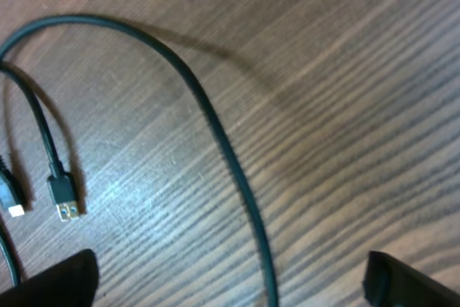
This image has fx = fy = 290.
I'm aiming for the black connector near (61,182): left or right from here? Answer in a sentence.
Horizontally, the black connector near (61,182) is offset from the gripper to the left.
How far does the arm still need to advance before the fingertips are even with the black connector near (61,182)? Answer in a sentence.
The approach depth from the fingertips to the black connector near (61,182) is about 3.6 inches.
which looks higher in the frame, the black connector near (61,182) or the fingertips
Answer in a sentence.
In the frame, the black connector near (61,182) appears higher than the fingertips.
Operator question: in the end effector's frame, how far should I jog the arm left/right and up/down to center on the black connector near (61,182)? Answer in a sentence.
The alignment correction needed for the black connector near (61,182) in the gripper's frame is 4.5 inches left and 0.8 inches down.
